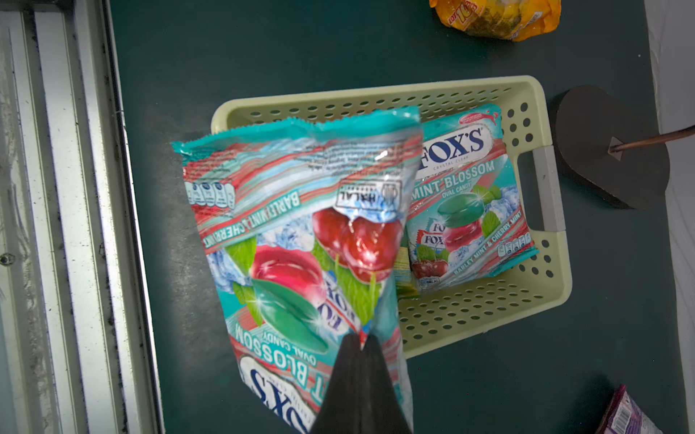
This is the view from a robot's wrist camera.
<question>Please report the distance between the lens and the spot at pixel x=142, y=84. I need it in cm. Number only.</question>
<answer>24.2</answer>
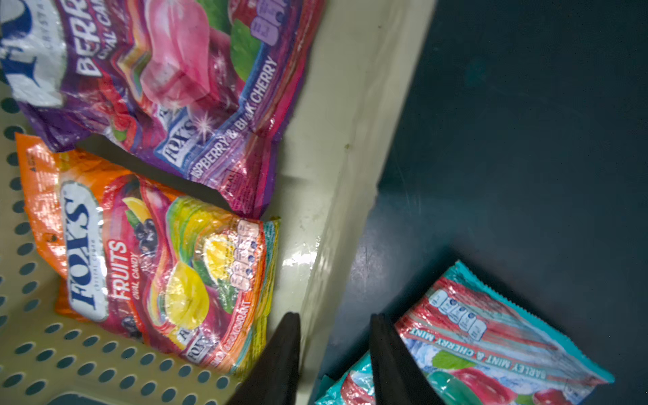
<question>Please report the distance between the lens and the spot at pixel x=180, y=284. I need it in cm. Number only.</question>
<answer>13.2</answer>
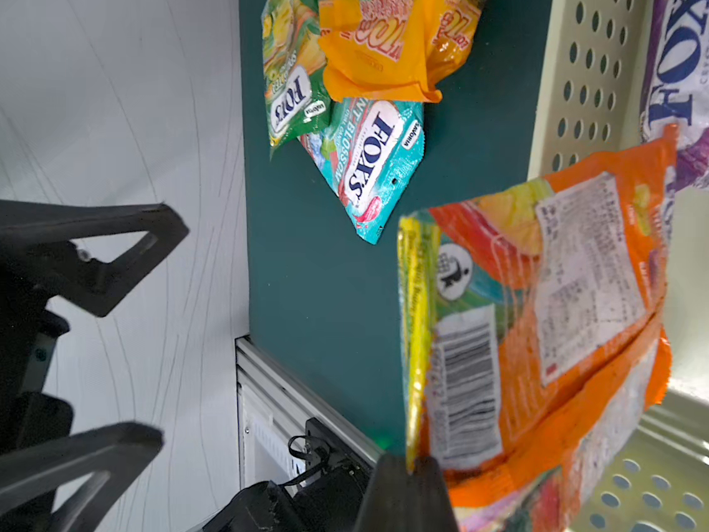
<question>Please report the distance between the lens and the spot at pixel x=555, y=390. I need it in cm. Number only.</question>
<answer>10.9</answer>
